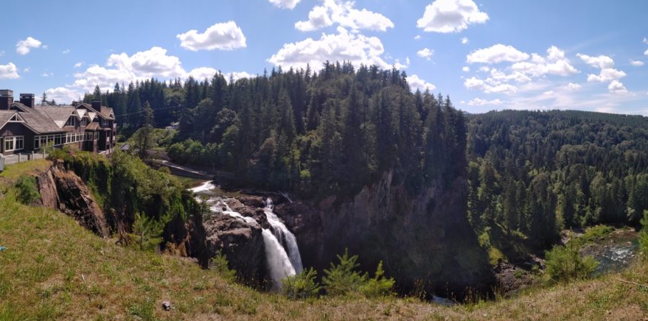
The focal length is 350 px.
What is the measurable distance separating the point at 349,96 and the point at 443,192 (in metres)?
30.7

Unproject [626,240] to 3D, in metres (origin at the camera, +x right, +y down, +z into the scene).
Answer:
(69.38, 18.35, 76.62)

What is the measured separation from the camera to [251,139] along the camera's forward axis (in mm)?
70094

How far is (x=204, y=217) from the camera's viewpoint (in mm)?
39308

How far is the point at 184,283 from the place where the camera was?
13025 mm

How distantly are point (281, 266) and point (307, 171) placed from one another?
2121 centimetres

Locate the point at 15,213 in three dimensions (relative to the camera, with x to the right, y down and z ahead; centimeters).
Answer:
(-1298, 226, 1524)

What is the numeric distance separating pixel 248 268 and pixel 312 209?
17767mm

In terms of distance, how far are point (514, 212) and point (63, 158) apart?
271ft

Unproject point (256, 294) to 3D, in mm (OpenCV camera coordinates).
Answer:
(-2587, 5224, 13705)

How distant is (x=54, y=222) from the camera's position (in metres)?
15.6

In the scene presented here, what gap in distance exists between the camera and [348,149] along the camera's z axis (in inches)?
2577

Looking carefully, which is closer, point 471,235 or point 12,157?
point 12,157

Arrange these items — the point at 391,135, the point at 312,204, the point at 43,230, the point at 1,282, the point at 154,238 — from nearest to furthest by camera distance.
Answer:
the point at 1,282, the point at 43,230, the point at 154,238, the point at 312,204, the point at 391,135

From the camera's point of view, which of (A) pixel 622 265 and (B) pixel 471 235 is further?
(B) pixel 471 235

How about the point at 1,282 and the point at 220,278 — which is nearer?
the point at 1,282

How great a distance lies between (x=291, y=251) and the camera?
44374 millimetres

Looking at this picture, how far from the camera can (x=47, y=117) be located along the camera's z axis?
36.6 metres

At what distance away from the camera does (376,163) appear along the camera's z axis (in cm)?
6408

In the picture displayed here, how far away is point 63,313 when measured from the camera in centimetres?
926

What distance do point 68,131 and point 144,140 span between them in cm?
1953

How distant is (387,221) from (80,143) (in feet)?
159

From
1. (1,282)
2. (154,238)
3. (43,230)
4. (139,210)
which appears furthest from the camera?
(139,210)
